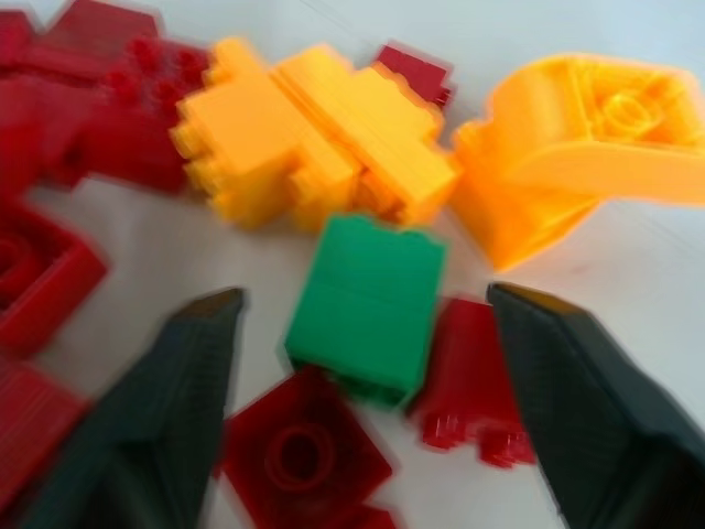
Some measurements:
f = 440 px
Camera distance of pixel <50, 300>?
10.5 centimetres

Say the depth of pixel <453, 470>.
11.1 centimetres

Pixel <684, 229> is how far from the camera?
15.8 centimetres

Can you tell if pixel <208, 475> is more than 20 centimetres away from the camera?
Nope

